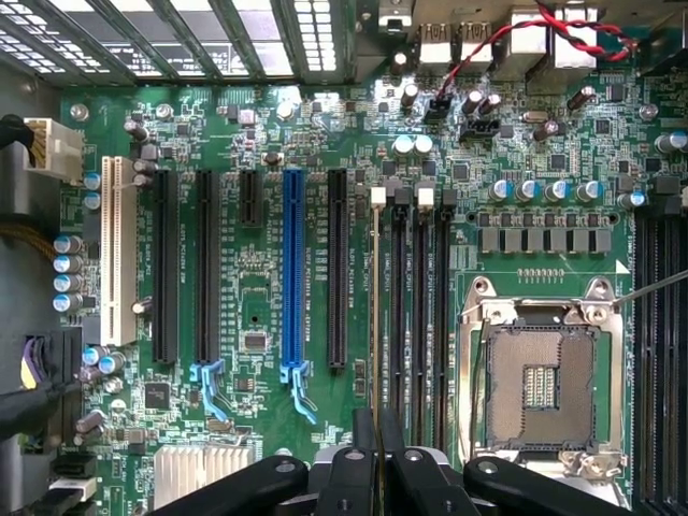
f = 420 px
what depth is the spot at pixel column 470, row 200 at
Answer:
approx. 20.1cm
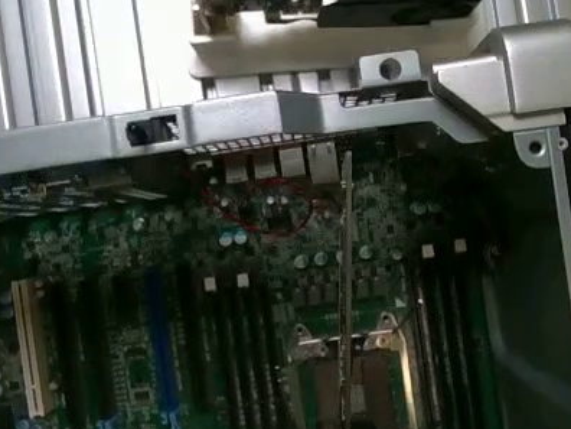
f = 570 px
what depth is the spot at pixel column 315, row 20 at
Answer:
approx. 34.9cm
